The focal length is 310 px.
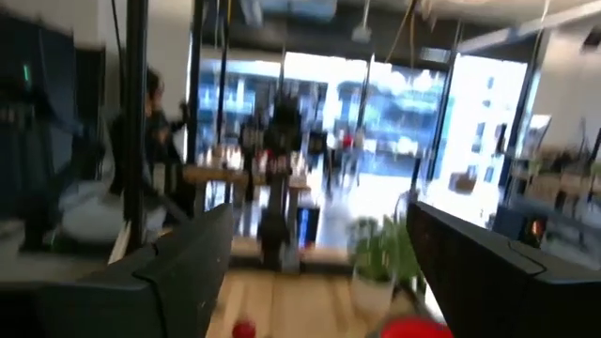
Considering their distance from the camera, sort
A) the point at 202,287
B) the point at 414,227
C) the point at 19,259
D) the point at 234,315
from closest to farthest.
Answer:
the point at 202,287, the point at 414,227, the point at 234,315, the point at 19,259

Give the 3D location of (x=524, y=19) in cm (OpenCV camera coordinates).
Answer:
(294.9, -193.2, 395.1)

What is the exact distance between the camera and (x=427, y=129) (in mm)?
4408

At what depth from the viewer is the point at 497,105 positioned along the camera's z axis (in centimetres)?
408.1

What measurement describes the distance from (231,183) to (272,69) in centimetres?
242.2

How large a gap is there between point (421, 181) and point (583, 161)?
1.792m

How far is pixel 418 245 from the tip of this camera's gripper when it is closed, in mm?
31

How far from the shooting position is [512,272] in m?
0.061

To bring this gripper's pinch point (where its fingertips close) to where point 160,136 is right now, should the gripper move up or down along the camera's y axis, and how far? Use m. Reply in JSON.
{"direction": "up", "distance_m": 0.217}

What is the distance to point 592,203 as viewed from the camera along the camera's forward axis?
2.844 meters

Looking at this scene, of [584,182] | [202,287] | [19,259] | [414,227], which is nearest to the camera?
[202,287]

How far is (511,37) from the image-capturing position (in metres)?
3.988

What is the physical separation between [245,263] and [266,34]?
11.808ft

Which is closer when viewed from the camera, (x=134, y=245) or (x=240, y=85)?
(x=134, y=245)

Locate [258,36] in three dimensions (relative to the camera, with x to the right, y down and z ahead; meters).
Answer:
(-0.504, -1.647, 3.835)

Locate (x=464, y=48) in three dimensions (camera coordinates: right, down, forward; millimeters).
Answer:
(2321, -1665, 4252)

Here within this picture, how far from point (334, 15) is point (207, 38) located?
68.08 inches

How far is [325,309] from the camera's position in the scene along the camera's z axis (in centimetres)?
69.9

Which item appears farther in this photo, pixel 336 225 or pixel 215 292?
pixel 336 225

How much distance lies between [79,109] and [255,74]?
1.899 meters

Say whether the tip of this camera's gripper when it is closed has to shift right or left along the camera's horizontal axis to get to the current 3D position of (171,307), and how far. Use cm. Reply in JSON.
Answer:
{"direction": "left", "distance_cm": 3.7}

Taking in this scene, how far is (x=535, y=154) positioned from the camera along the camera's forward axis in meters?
3.543

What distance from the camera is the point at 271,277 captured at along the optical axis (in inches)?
31.76

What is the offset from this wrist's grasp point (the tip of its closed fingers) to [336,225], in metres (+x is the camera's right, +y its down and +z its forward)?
(0.378, 0.584, 3.043)

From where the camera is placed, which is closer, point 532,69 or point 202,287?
point 202,287

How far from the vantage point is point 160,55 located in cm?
306.4

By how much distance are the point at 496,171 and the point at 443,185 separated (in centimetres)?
68.6
